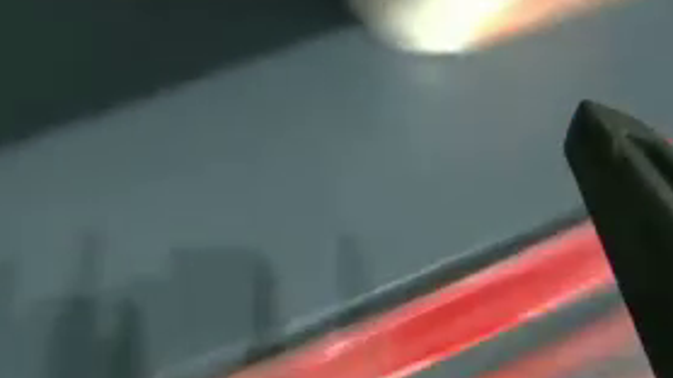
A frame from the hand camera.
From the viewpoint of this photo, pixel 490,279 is 36.1 centimetres away.
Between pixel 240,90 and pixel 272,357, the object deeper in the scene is pixel 240,90.
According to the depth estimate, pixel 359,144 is 38.2 centimetres from the camera.
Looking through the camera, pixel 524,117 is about 39.7 centimetres away.
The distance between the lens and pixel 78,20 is 40.2 centimetres.
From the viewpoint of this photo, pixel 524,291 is 36.7 centimetres away.
